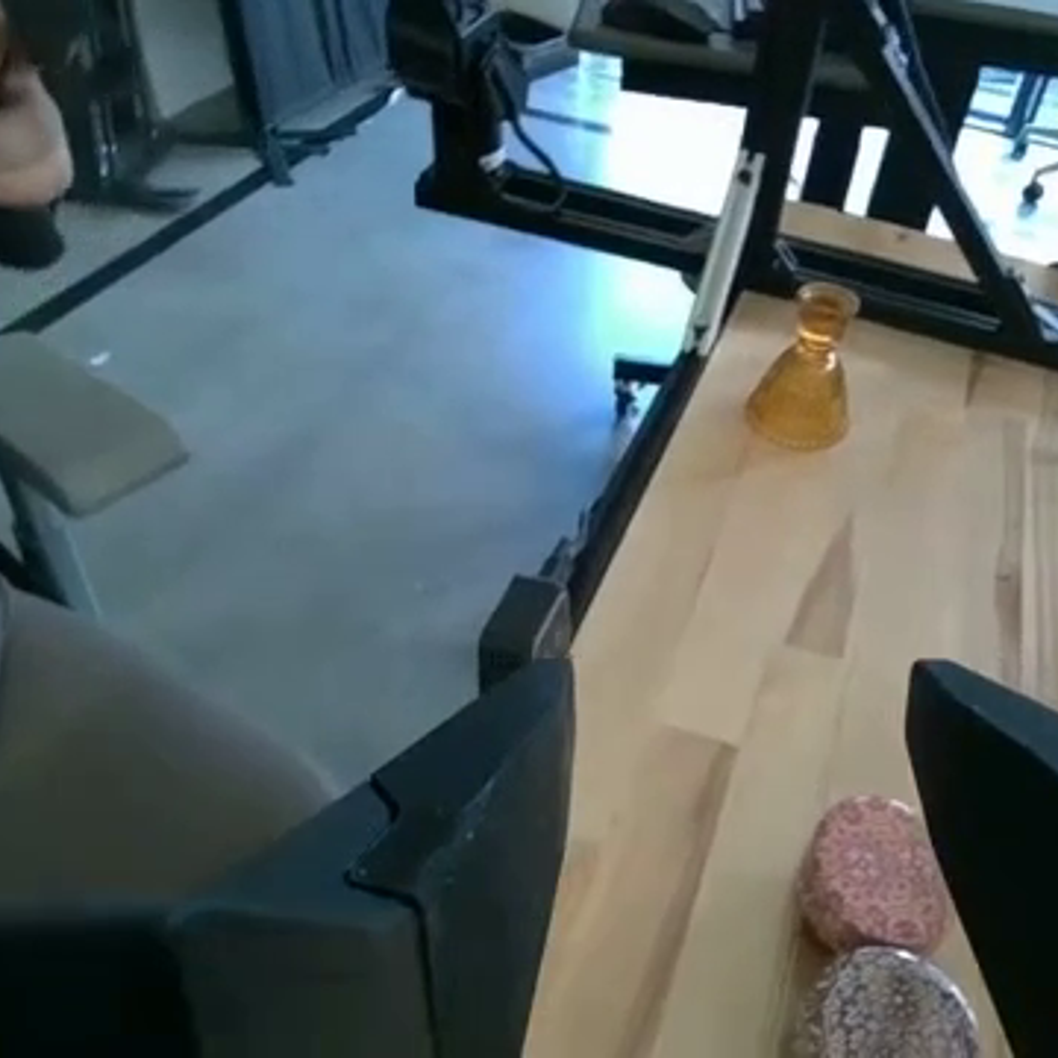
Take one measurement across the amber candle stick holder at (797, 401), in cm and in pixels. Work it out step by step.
Physical span ≈ 10.4 cm
Opposite edges: (794, 448), (810, 284)
Apparent span = √((810 − 794)² + (448 − 284)²) = 165 px
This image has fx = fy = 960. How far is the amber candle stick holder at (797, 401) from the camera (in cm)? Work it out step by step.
Depth = focal length × physical span ÷ apparent span = 960 × 10.4 ÷ 165 = 60.5 cm
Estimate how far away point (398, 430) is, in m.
1.975
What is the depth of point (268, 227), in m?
2.550
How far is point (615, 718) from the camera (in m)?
0.454
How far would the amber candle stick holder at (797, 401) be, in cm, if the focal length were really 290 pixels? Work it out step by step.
Depth = focal length × physical span ÷ apparent span = 290 × 10.4 ÷ 165 = 18.3 cm
